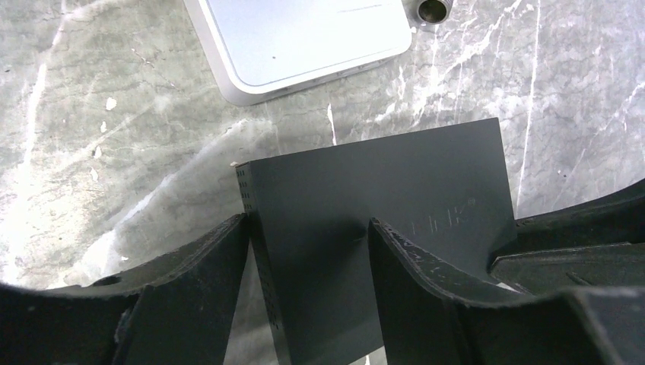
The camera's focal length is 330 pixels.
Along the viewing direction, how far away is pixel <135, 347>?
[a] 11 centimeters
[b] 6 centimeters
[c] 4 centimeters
b
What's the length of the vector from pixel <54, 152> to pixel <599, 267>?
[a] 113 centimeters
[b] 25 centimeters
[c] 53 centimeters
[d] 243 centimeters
b
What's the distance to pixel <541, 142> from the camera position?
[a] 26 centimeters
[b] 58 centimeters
a
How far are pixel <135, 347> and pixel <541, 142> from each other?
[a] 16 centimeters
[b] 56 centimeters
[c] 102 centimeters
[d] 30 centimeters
d
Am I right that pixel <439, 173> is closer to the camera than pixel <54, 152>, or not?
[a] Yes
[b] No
b
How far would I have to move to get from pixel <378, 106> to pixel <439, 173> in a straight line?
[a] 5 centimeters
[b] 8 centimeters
a
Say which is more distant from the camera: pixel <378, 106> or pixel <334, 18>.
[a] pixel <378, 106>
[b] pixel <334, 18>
a
